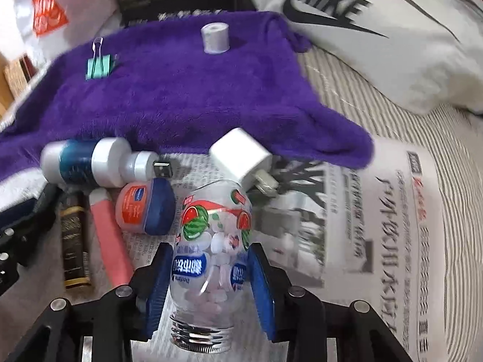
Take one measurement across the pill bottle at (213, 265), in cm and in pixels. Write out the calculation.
Physical size ≈ 3.5 cm
Opposite edges: (173, 260), (246, 270)
Size in pixels = sqrt((246 - 173)^2 + (270 - 260)^2) = 74 px
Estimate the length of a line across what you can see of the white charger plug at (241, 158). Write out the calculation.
Physical size ≈ 4.6 cm
Opposite edges: (219, 139), (276, 189)
Size in pixels = sqrt((276 - 219)^2 + (189 - 139)^2) = 76 px
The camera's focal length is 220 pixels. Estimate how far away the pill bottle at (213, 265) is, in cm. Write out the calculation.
Depth = focal length * physical size / size in pixels = 220 * 3.5 / 74 = 10.4 cm
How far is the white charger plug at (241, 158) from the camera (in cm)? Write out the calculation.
Depth = focal length * physical size / size in pixels = 220 * 4.6 / 76 = 13.3 cm
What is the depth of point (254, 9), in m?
0.285
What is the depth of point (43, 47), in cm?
26.8
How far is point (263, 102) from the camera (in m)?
0.176
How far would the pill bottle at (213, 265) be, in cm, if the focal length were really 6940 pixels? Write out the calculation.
Depth = focal length * physical size / size in pixels = 6940 * 3.5 / 74 = 328.2 cm
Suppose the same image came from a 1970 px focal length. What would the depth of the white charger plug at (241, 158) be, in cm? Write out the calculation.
Depth = focal length * physical size / size in pixels = 1970 * 4.6 / 76 = 119.2 cm
